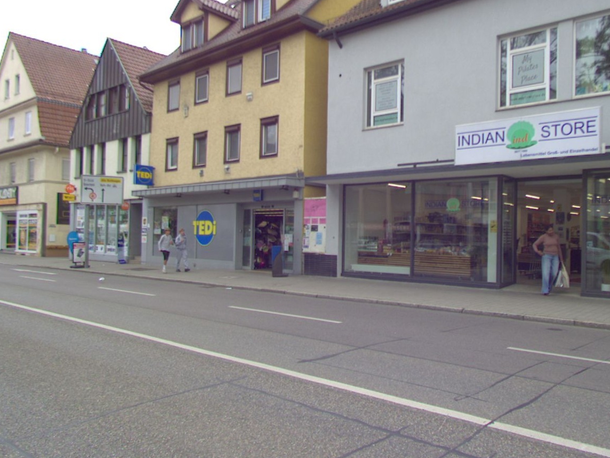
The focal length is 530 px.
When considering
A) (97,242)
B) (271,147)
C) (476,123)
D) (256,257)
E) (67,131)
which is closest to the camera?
(476,123)

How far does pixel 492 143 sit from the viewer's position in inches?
500

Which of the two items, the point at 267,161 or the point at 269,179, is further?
the point at 267,161

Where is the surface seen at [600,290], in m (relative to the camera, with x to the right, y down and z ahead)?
(6.90, 1.39, 12.02)

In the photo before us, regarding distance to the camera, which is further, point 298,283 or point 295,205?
point 295,205

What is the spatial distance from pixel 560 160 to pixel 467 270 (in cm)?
461

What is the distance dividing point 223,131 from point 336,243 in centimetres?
769

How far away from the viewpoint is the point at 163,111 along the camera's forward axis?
2544 centimetres

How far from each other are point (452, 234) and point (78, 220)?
70.8 ft

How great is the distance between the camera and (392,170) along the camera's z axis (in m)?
14.9

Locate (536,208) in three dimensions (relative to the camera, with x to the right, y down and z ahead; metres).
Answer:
(13.05, -1.10, 29.17)

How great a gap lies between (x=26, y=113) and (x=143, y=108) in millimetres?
15553

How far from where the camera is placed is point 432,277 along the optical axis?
53.3ft

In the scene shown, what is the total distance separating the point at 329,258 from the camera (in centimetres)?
1768

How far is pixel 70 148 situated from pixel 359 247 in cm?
2518

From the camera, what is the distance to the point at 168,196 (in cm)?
2438

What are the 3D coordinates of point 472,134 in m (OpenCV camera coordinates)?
(4.22, -2.29, 13.08)

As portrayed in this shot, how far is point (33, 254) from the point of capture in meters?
35.6

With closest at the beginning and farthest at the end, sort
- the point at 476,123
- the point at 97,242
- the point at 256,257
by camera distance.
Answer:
the point at 476,123 < the point at 256,257 < the point at 97,242

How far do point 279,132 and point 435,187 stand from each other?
20.8 ft

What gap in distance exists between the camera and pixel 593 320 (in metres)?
8.95

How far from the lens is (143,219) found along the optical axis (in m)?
26.2

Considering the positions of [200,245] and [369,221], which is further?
[200,245]
